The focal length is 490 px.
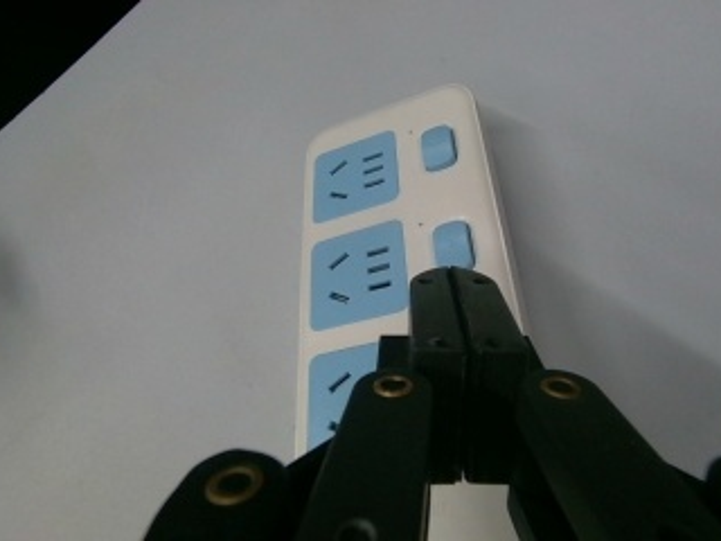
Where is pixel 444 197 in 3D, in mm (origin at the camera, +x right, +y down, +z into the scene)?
(28, -24, 160)

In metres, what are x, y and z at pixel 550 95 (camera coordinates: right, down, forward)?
(0.079, -0.072, 0.196)

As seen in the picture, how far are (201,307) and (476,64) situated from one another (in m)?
0.17

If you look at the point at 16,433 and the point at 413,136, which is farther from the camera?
the point at 16,433

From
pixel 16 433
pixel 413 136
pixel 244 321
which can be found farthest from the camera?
pixel 16 433

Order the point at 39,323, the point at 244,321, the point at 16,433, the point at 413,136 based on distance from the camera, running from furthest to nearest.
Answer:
the point at 39,323, the point at 16,433, the point at 244,321, the point at 413,136

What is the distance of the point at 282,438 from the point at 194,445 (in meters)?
0.04

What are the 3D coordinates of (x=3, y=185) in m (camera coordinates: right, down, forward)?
(-0.267, -0.063, 0.387)

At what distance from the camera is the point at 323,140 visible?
0.20 m

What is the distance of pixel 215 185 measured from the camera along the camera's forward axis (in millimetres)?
268

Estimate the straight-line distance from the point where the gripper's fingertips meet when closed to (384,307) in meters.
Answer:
0.04

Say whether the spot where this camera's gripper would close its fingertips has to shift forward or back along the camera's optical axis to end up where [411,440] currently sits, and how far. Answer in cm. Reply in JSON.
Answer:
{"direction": "back", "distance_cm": 5.2}

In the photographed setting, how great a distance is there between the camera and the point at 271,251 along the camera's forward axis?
0.741ft

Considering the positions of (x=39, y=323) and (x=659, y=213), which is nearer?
(x=659, y=213)

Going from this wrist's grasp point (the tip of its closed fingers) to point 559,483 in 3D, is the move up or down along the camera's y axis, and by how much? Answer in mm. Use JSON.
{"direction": "down", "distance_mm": 18}

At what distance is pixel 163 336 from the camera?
0.23 metres

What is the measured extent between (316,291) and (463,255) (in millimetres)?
51

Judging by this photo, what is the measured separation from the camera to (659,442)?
0.13 metres

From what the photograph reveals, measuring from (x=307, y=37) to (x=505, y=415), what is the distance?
28.0 centimetres

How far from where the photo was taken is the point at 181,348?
22.4cm

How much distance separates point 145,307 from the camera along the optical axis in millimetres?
247

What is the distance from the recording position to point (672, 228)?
15.1 centimetres

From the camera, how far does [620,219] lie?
16.0 cm

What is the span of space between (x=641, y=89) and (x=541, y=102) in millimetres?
37

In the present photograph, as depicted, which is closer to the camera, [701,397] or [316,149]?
[701,397]

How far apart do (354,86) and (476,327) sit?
206 millimetres

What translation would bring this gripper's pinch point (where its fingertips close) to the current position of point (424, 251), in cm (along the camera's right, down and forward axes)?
(0.3, -1.3, 4.3)
